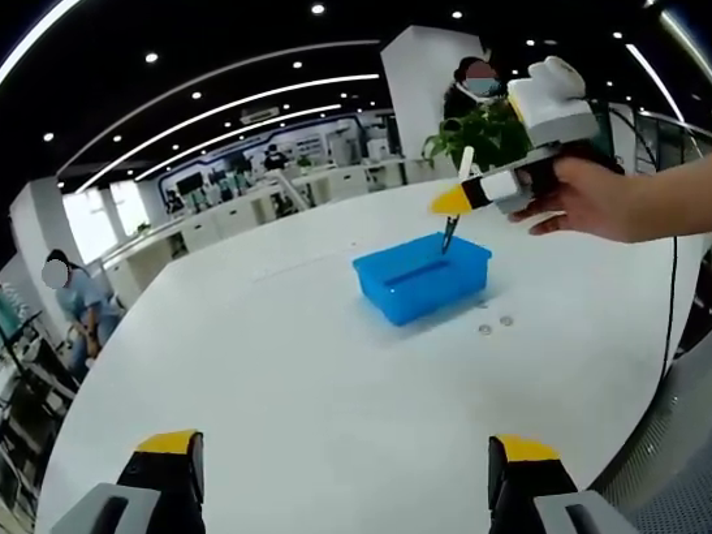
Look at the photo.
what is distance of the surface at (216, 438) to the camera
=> 0.214 meters
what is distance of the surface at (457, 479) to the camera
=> 0.146 meters
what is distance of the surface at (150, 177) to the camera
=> 4.316 meters
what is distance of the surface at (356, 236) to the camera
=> 0.663 meters
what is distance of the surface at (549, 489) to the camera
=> 0.043 meters
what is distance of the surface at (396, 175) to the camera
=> 3.899 meters
